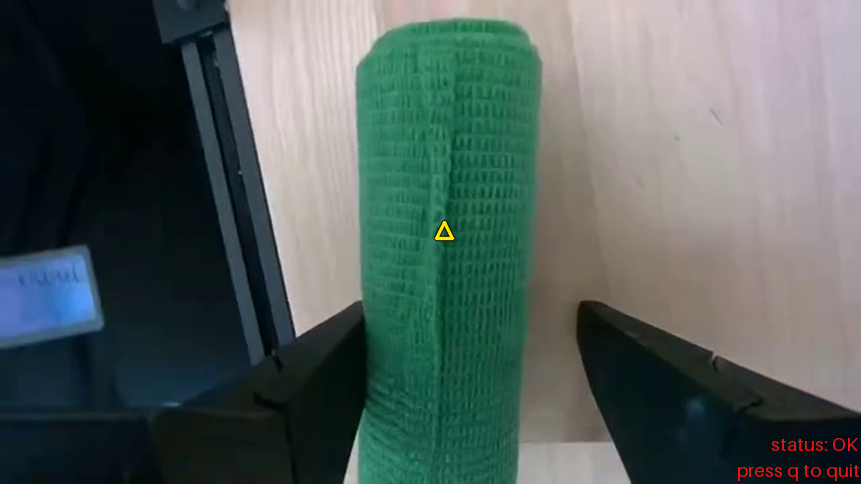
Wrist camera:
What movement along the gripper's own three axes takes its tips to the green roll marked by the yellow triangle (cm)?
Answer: 0.8 cm left, 3.1 cm up and 2.4 cm back.
